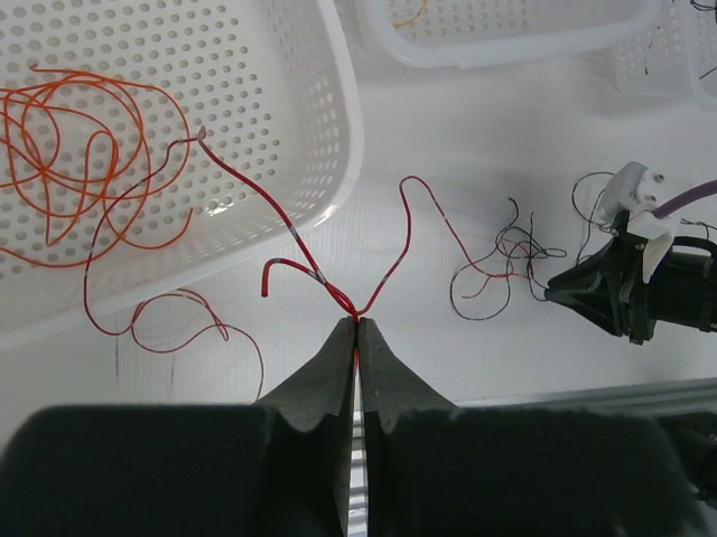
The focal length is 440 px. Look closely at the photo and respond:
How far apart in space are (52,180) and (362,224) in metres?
0.242

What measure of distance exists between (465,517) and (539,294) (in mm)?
492

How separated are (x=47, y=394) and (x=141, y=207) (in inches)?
6.34

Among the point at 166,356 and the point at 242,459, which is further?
the point at 166,356

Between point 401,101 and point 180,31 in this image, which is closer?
point 180,31

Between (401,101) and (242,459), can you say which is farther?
(401,101)

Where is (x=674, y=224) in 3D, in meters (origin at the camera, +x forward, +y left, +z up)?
(0.306, -0.221, 0.036)

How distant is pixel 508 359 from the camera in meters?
0.479

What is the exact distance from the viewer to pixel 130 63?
322 millimetres

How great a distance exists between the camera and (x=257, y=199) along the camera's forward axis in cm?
36.6

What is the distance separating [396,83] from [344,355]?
350 millimetres

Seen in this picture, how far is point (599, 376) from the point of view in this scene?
531mm

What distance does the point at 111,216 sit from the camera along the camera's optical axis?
0.329 metres

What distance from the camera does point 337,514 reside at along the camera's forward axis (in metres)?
0.068

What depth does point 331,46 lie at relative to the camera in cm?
29.0

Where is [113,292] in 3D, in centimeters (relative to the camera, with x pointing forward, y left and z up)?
(27.2, 15.4, -1.1)

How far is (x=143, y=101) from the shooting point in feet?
1.074
